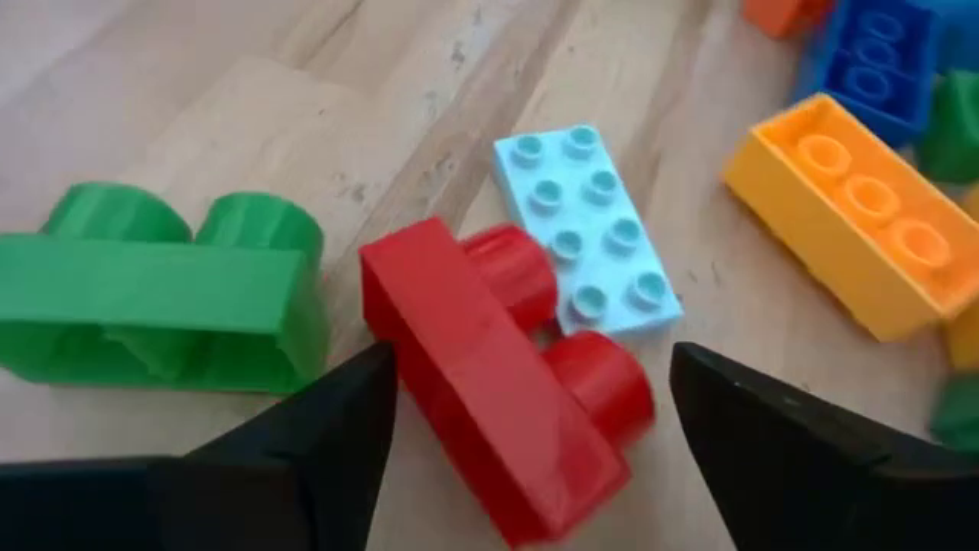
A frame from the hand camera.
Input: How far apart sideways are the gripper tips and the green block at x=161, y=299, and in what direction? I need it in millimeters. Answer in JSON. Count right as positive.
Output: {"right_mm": -73}
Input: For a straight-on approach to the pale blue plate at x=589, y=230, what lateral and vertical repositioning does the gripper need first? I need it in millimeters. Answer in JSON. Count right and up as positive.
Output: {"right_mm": 15, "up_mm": 21}
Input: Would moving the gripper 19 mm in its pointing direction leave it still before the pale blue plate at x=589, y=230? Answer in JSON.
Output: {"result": true}
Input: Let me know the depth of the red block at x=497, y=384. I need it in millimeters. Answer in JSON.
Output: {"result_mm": 93}
